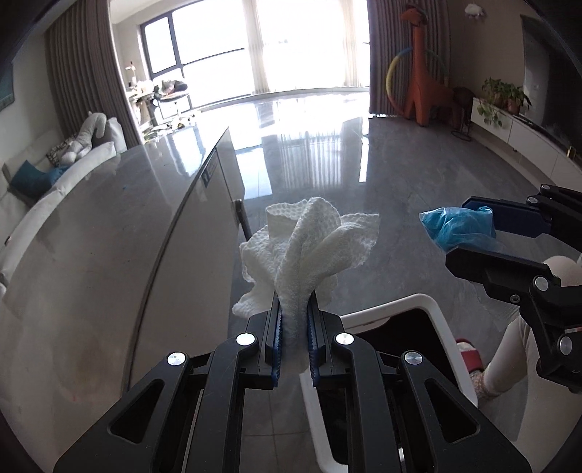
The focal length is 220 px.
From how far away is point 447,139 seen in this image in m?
1.372

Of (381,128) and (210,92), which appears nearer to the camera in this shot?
(381,128)

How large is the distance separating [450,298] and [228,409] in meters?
0.689

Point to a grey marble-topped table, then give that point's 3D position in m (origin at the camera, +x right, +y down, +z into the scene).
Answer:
(108, 226), at (-0.273, -0.025, 0.253)

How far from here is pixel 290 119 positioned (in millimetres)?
1934

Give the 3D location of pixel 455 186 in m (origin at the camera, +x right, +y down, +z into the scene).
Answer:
(0.850, -0.291, 0.902)

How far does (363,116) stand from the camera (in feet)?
6.008

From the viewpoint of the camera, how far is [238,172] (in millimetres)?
576

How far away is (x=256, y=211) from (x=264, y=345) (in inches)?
33.64

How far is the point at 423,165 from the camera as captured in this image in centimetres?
107.1

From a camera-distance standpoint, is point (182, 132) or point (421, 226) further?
point (421, 226)

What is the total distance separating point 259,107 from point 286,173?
81.89 inches

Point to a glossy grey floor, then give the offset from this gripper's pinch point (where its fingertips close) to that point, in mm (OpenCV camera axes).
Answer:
(363, 163), offset (393, -463, 985)

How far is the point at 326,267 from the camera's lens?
11.4 cm

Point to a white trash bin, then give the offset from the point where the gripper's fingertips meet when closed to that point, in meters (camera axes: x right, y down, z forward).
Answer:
(400, 305), offset (0.144, 0.048, 0.132)

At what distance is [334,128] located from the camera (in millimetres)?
1605

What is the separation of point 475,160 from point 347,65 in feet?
8.944

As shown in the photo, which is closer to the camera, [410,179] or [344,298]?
[344,298]

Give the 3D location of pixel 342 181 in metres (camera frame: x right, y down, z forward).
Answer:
(0.240, -0.291, 1.006)

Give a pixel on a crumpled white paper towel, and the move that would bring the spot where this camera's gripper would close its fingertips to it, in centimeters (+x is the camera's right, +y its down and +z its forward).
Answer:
(309,247), offset (1.0, -3.2, -1.4)

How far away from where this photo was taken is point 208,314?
0.941ft

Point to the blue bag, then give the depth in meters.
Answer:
[458,226], 0.087 meters
